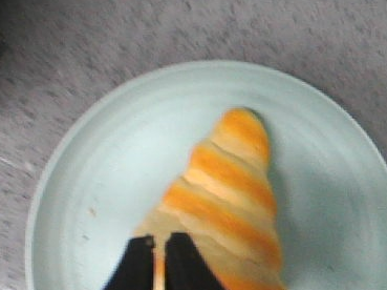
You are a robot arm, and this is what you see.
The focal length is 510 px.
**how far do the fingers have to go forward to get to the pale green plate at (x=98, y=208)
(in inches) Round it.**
Around 6 inches.

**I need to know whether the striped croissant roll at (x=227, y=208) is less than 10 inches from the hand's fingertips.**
Yes.

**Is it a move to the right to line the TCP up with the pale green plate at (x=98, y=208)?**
No.

